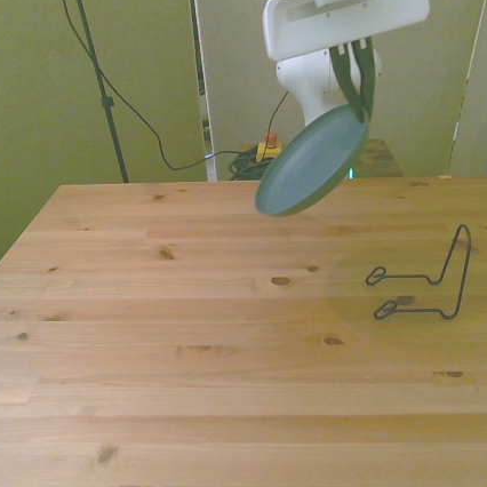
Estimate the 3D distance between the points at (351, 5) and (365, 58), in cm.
6.3
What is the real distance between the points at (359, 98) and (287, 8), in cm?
13.8
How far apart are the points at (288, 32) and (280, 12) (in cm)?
2.4
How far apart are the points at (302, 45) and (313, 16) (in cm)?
3.4
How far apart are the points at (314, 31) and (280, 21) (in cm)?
4.2
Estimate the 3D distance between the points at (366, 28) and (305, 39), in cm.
7.3
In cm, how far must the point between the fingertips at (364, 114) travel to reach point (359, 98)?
2.5
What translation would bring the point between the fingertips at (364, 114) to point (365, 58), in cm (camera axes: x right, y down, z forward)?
-0.6, -6.2, -3.0
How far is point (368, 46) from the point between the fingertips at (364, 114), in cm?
8.3
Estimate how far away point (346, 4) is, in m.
0.522
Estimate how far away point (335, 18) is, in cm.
52.5
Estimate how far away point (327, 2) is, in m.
0.522
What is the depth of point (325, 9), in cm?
52.2
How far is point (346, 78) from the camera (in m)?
0.552
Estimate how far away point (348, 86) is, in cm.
55.6
